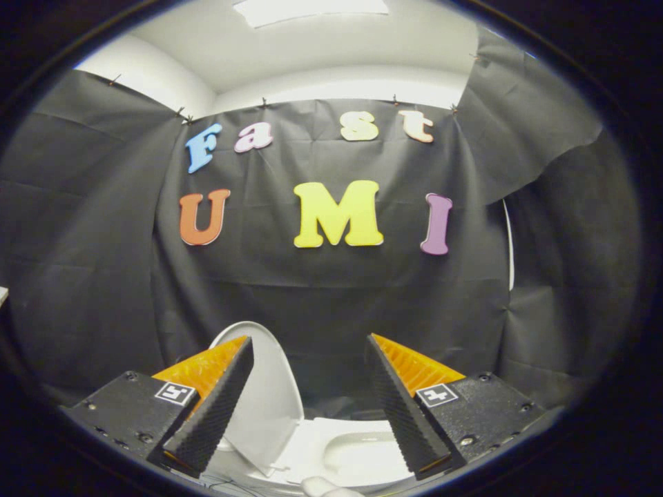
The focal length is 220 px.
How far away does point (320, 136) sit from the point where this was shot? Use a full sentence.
The z-distance from the camera to point (320, 136) is 1033mm.

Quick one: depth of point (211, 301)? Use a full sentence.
From the lens, point (211, 301) is about 1024mm away.

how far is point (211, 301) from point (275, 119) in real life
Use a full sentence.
The distance of point (275, 119) from point (211, 301) is about 1238mm.

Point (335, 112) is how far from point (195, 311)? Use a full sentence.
The vector from point (195, 311) to point (335, 112) has a length of 1500mm.

